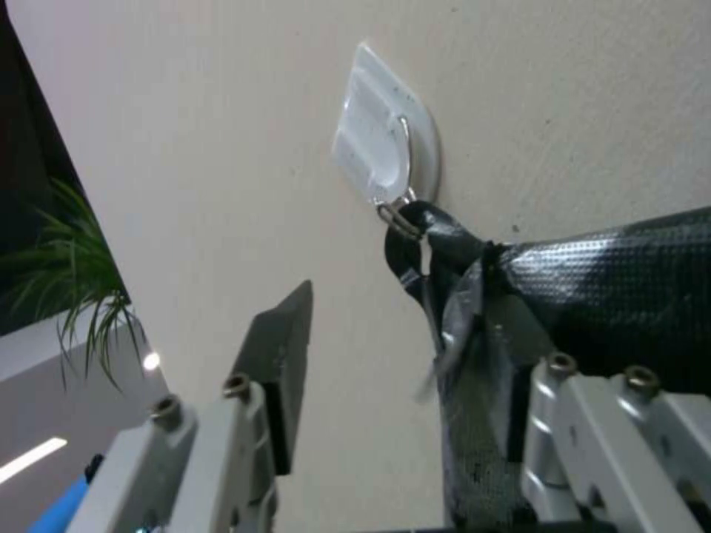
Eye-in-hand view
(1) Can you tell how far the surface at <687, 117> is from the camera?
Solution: 8.8 cm
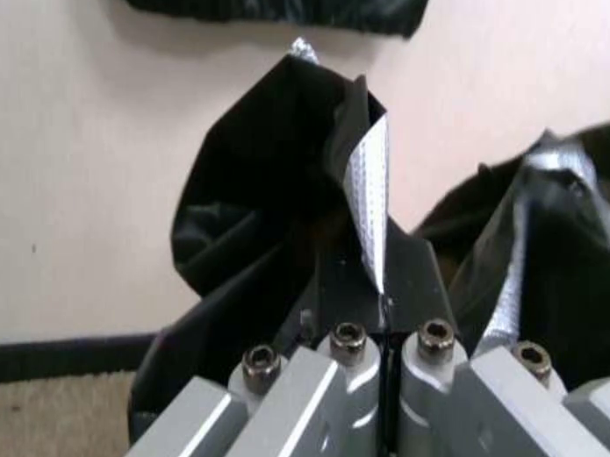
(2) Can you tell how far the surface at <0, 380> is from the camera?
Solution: 57.0 cm
